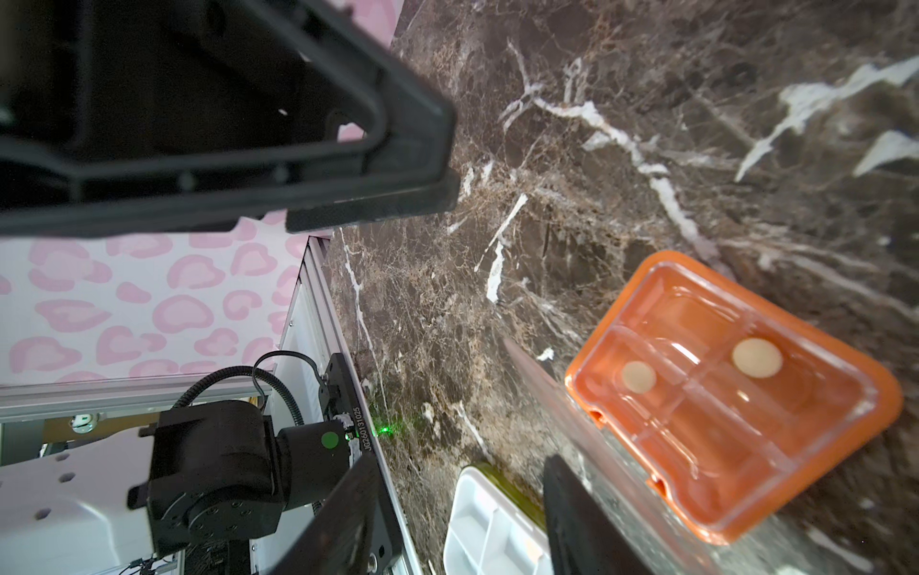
Question: For the orange pillbox @ (x=736, y=398), what's the left/right correction for the gripper (cm)?
Answer: 8.6 right

Question: From the fingertips, how far forward (along the gripper axis) is the orange pillbox @ (x=736, y=398) (cm)? Just the number.
Answer: 1.3

Question: For the hand to aim right at the orange pillbox @ (x=736, y=398), up or down according to its camera?
Answer: up

